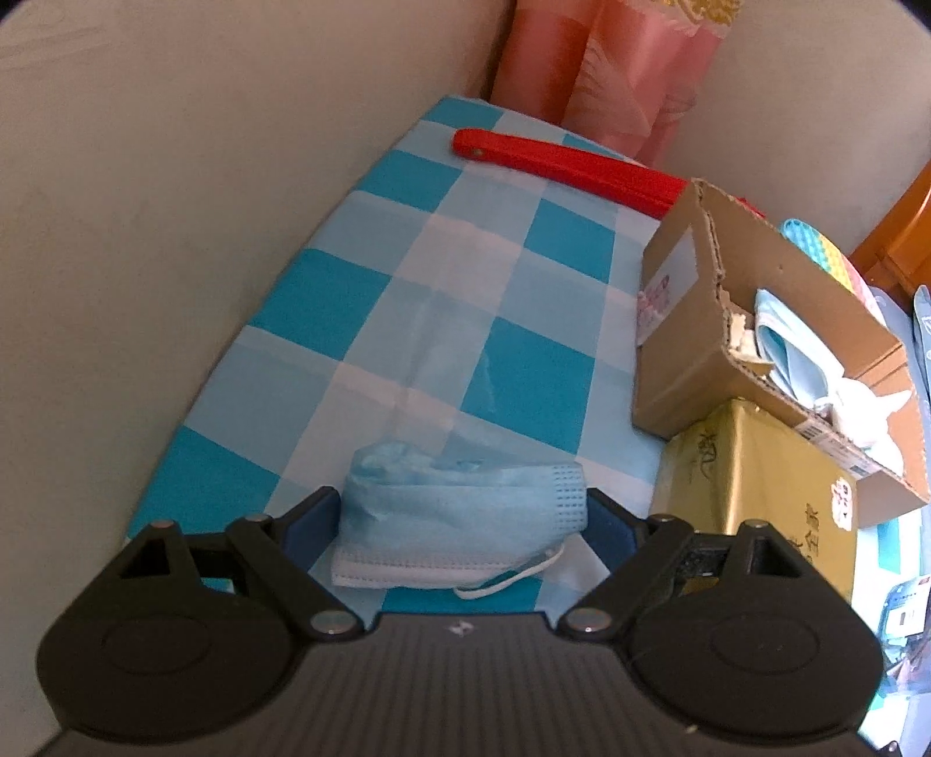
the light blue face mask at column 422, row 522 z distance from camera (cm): 12.3
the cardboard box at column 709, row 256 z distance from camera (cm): 16.2
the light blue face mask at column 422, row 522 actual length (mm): 71
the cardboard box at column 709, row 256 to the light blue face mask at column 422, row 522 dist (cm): 16.0
